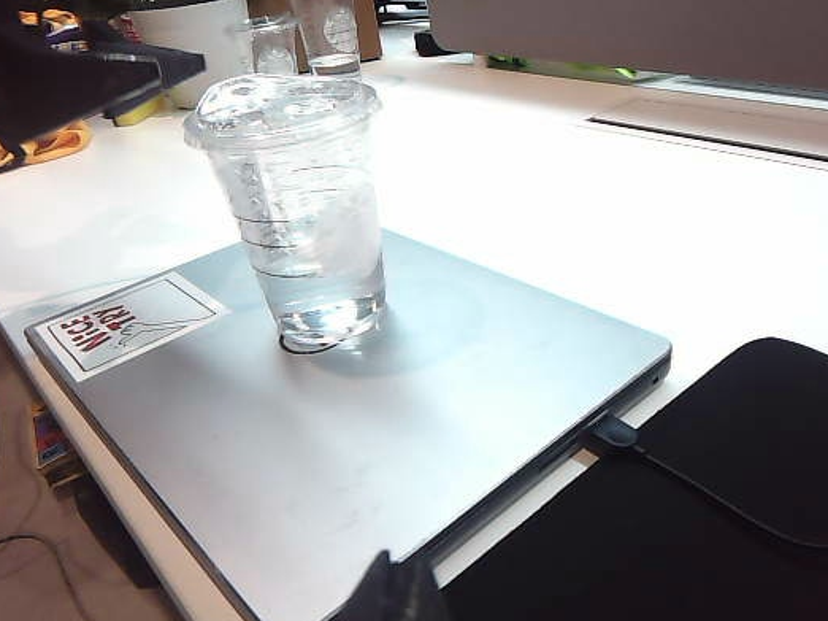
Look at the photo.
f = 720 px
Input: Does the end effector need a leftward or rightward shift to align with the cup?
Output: left
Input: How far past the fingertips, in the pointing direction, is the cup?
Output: 9.9 in
